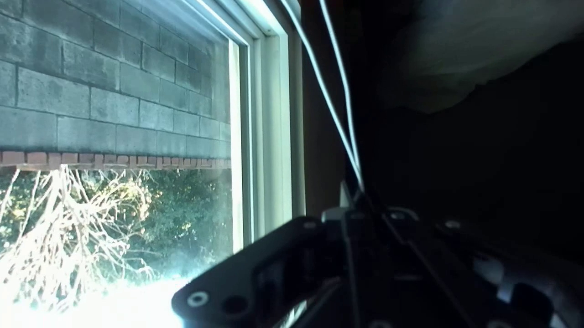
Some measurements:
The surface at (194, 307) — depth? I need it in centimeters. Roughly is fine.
8 centimeters, roughly.
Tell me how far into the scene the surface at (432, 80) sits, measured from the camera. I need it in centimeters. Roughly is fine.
Roughly 102 centimeters.
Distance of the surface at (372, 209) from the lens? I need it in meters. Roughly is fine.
I'd estimate 0.14 meters.
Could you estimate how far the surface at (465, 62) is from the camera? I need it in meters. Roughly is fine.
Close to 0.91 meters.
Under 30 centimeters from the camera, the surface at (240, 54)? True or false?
False
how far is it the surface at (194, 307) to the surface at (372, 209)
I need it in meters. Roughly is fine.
I'd say 0.08 meters.
